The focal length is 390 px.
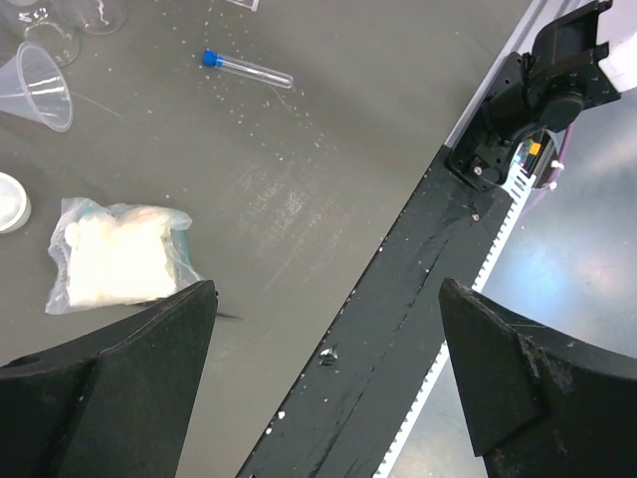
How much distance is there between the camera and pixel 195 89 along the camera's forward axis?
36.2 cm

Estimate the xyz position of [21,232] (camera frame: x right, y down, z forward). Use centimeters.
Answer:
(-23.7, -0.6, 30.2)

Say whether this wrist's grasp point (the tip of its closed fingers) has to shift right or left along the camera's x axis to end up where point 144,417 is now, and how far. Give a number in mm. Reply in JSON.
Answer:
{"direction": "left", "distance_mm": 44}

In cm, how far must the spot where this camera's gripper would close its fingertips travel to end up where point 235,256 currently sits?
22.1

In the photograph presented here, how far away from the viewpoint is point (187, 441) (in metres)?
0.32

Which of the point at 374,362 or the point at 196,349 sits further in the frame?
the point at 374,362

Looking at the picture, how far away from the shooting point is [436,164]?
441mm

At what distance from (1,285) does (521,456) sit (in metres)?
0.36

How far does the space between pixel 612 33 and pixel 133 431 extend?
415mm

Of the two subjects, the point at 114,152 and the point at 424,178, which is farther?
the point at 424,178

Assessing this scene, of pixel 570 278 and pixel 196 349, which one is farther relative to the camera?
pixel 570 278

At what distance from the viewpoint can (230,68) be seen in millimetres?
376

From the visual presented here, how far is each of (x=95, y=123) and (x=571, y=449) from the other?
380mm

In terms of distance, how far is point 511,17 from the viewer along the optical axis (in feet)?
1.69

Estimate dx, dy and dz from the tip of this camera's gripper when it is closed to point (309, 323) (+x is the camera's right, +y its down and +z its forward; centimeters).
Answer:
(-1.5, 6.0, 22.0)

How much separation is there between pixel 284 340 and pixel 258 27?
12.26 inches

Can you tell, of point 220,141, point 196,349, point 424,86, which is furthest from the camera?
point 424,86

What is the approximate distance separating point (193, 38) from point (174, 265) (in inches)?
8.61

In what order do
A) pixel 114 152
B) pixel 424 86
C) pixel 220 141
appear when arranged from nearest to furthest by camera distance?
pixel 114 152 → pixel 220 141 → pixel 424 86

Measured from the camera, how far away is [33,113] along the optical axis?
0.28 m

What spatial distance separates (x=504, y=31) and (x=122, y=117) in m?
0.48

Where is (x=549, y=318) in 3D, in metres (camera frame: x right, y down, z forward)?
(0.273, 0.094, 0.464)

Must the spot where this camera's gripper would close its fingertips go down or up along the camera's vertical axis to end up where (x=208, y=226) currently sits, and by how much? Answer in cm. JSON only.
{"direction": "up", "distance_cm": 3.1}

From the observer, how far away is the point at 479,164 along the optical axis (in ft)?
1.47

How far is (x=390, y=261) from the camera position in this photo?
40.5cm

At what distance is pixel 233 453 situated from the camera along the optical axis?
0.33m

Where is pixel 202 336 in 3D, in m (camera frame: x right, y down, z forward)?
(-0.042, 0.034, 0.135)
